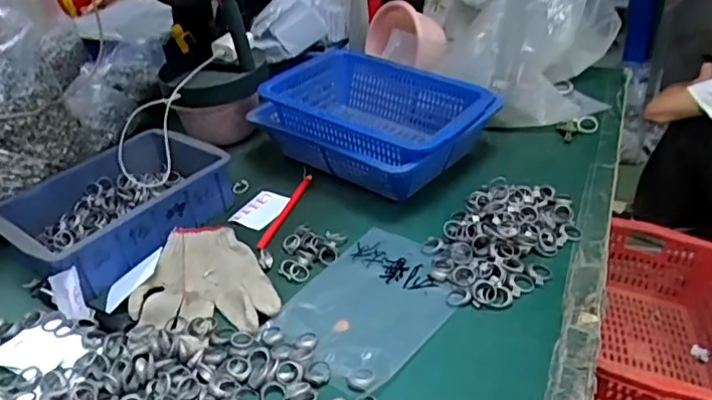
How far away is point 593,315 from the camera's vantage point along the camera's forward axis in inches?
20.52

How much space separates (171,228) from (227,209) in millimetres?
90

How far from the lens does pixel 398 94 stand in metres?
0.863

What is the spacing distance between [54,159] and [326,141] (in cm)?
37.0

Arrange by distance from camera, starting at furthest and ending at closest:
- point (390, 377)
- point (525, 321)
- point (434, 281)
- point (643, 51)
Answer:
point (643, 51), point (434, 281), point (525, 321), point (390, 377)

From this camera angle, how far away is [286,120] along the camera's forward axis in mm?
772

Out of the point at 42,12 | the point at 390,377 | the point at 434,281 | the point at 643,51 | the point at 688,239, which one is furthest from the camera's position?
the point at 643,51

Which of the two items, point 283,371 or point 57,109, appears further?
point 57,109

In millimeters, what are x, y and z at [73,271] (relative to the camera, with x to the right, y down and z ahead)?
(-294, 75, 594)

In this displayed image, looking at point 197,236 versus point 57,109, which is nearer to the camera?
point 197,236

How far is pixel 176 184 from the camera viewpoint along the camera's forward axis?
0.809 metres

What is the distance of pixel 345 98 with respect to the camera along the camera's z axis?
2.972 feet

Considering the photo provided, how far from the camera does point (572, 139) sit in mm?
807

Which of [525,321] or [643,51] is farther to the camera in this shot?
[643,51]

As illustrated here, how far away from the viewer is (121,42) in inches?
43.47

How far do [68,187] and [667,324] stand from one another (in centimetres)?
112.6

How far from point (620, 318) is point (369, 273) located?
801 millimetres

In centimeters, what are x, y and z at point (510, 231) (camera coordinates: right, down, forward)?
(16.2, 3.3, 59.6)

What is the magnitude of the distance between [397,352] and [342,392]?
59 mm

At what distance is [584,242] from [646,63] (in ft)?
5.388

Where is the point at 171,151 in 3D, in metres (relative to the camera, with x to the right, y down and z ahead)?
(-0.262, -0.069, 0.807)

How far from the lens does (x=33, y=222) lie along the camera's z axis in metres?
0.713

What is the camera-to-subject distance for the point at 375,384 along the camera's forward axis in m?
0.474
